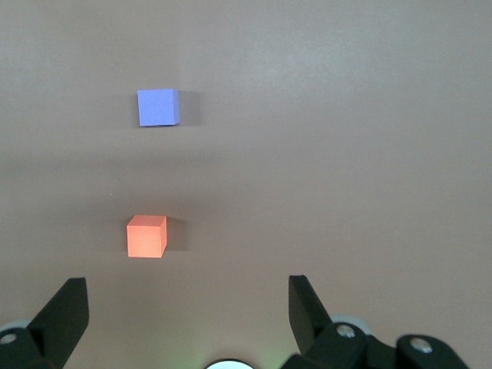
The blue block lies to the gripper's left.
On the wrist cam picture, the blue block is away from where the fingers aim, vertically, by 99mm up.
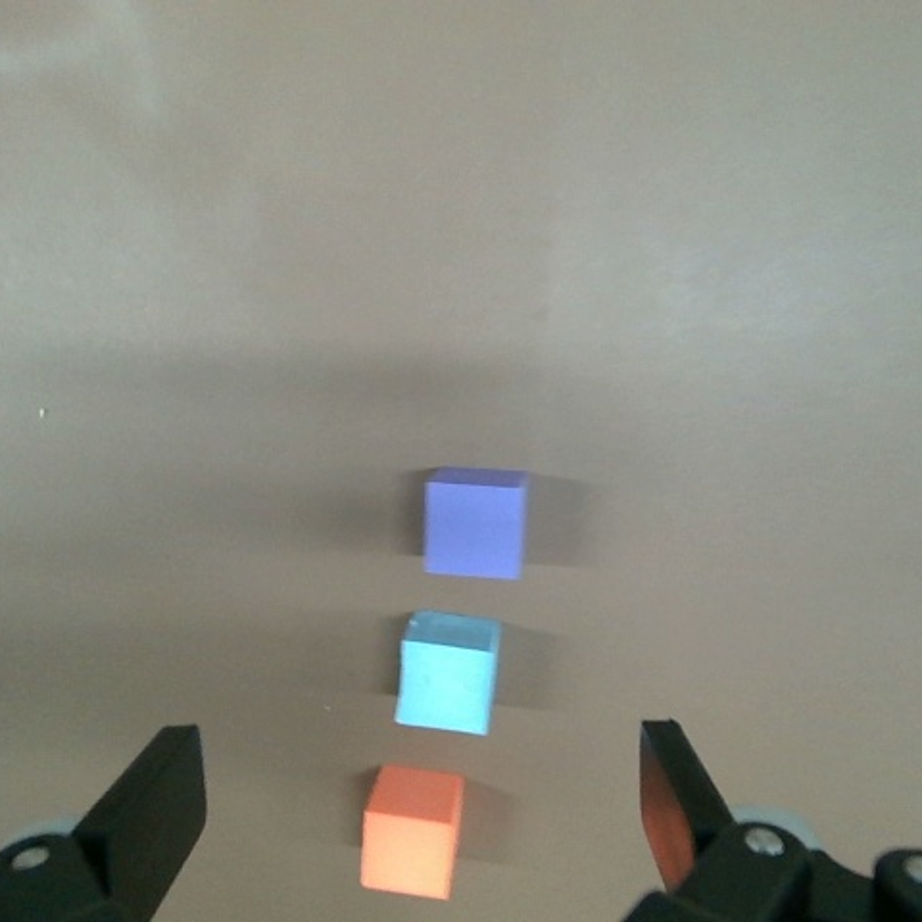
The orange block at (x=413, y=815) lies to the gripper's left.
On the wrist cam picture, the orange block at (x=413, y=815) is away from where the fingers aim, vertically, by 229mm down.
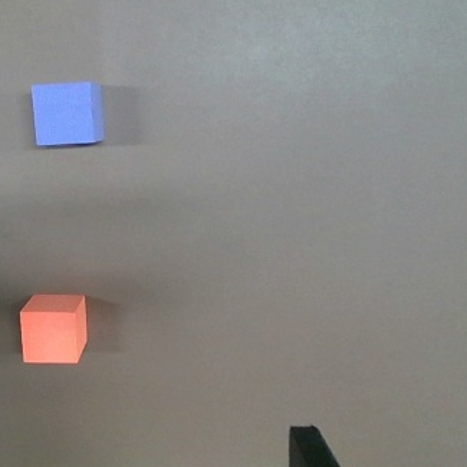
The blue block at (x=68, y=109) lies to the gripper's left.
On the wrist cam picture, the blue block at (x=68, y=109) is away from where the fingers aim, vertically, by 139mm up.
